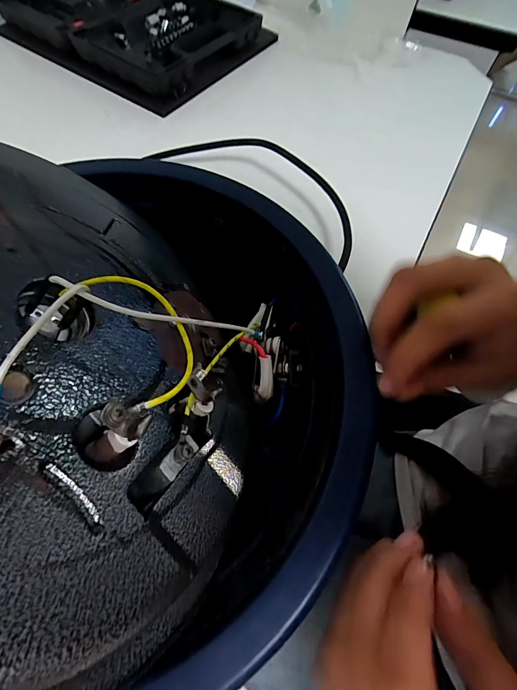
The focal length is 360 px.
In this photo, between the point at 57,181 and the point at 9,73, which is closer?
the point at 57,181

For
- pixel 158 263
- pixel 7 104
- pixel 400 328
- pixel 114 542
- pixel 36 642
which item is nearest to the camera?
pixel 36 642

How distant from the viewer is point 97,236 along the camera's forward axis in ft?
0.638

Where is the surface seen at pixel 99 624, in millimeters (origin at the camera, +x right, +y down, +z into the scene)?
(-47, 82, 110)

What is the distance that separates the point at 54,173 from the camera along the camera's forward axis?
7.75 inches

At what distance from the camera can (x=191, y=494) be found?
0.163 meters

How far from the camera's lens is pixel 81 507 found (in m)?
0.121

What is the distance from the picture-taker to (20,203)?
0.166 meters

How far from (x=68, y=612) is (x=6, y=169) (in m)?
0.195

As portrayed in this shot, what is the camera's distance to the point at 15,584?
10.0cm

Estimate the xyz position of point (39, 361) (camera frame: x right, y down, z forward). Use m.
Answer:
(-0.085, 0.006, 0.134)

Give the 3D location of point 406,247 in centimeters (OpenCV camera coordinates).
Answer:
(37.3, -25.2, 91.5)

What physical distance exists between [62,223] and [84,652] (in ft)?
0.583

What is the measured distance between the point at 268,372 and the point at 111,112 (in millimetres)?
413

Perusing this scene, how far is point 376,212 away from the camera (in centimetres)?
83.3

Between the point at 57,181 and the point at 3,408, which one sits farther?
the point at 57,181

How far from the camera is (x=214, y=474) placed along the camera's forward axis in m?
0.176

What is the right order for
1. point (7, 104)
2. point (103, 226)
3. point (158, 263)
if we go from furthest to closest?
point (7, 104)
point (158, 263)
point (103, 226)

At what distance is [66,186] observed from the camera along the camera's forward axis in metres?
0.197

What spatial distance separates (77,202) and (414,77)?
55.6 centimetres

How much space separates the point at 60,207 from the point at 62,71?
16.59 inches

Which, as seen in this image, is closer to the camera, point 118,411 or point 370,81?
point 118,411

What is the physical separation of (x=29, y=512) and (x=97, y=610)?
0.117 ft
